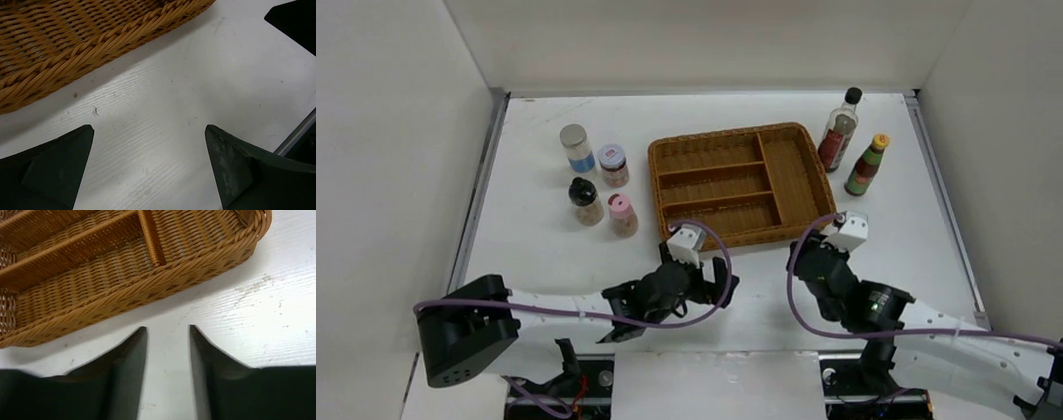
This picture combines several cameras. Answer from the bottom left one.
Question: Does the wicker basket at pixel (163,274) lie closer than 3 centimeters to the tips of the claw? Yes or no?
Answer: No.

